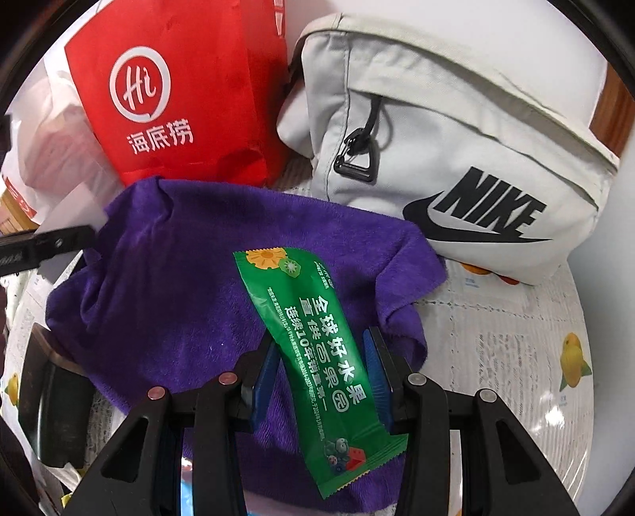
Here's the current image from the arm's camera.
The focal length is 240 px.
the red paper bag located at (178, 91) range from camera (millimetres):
142
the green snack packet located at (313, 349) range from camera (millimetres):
100
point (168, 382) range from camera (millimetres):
144
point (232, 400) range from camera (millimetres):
69
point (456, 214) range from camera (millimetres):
157
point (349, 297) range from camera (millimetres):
180
